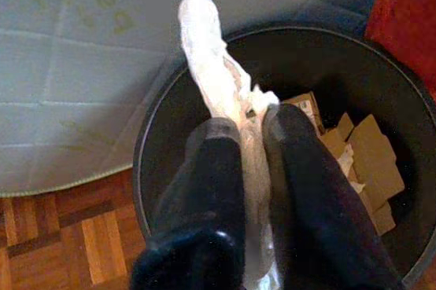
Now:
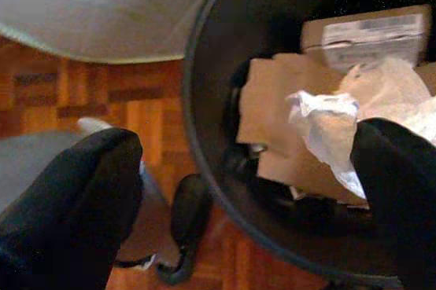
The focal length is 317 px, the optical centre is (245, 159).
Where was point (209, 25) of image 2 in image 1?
[141, 147]
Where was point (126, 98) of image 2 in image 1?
[78, 219]
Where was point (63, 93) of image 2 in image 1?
[10, 232]
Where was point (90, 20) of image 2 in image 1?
[34, 160]
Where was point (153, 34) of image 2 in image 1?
[95, 157]
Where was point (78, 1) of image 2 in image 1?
[20, 148]
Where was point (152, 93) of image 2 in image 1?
[104, 208]
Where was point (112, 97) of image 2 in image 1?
[63, 221]
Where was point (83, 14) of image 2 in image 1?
[27, 157]
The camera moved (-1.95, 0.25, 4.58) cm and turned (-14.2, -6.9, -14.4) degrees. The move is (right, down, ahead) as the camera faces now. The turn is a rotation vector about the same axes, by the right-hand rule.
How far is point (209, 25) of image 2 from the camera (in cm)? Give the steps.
In image 1: (141, 147)
Lens distortion: small
Without the rotation = (141, 147) rotated by (14.2, 6.9, 14.4) degrees = (194, 47)
Shift in y = 47 - 25 = 22 px
Pixels from centre = 47 - 159 = -112 px
Depth = (focal length × move down - pixels from centre × move ahead) / shift = (317 × 0.25 - (-112) × 4.58) / 22 = (79.25 - (-512.96)) / 22 = 592.21 / 22 = 26.9 cm
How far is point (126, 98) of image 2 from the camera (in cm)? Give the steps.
In image 1: (78, 219)
Lens distortion: small
Without the rotation = (78, 219) rotated by (14.2, 6.9, 14.4) degrees = (124, 103)
Shift in y = 103 - 98 = 5 px, too small to triangulate
Depth ≈ 62.2 cm
